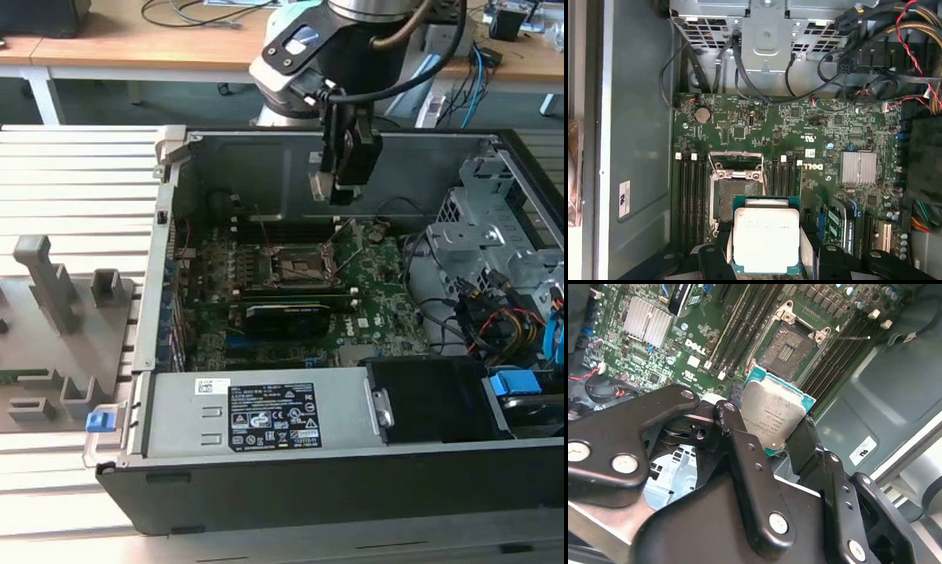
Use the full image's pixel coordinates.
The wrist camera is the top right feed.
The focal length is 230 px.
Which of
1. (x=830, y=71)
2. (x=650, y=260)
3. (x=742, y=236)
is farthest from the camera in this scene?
(x=830, y=71)

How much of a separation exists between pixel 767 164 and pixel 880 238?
179 millimetres

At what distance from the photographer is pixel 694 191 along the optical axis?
311 mm

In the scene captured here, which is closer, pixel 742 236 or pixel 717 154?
pixel 742 236

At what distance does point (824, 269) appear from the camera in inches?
3.62

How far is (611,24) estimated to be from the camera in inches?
6.45

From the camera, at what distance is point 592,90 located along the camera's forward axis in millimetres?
162

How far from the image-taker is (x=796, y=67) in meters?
0.322

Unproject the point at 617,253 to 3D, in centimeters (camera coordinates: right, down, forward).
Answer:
(-12.0, 9.7, 20.0)

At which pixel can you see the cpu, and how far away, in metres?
(765, 237), 0.144 metres

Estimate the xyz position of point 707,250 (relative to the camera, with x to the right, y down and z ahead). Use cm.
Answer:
(-2.2, 4.9, 10.5)

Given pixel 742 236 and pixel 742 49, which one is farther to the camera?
pixel 742 49

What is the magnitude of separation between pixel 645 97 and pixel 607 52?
0.076 m

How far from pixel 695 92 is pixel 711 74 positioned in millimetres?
37

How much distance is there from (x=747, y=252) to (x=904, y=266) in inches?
3.39

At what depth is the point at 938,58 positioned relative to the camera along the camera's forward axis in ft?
0.751

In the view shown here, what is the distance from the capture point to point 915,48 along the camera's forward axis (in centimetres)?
23.3

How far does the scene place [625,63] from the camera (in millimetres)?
197
